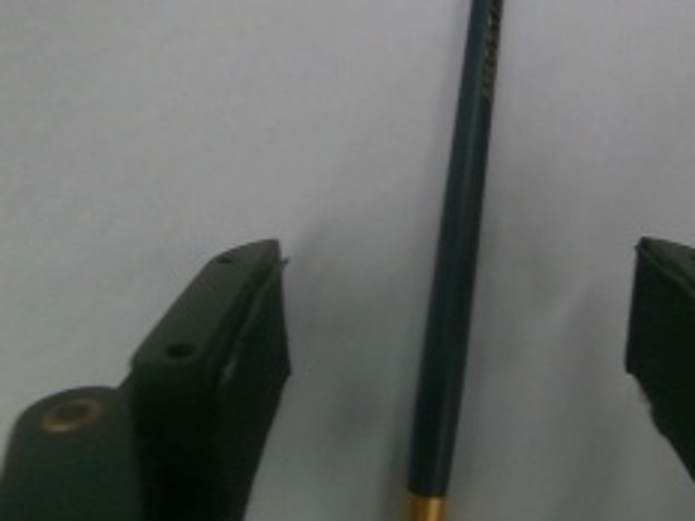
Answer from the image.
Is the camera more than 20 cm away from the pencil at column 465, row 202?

no

